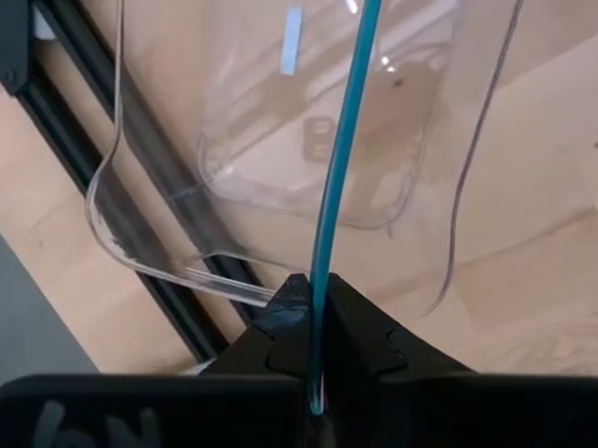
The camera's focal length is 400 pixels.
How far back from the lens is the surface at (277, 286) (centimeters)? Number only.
30.4

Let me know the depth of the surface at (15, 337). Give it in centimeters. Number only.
145.9

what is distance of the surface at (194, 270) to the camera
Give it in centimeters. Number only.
29.3

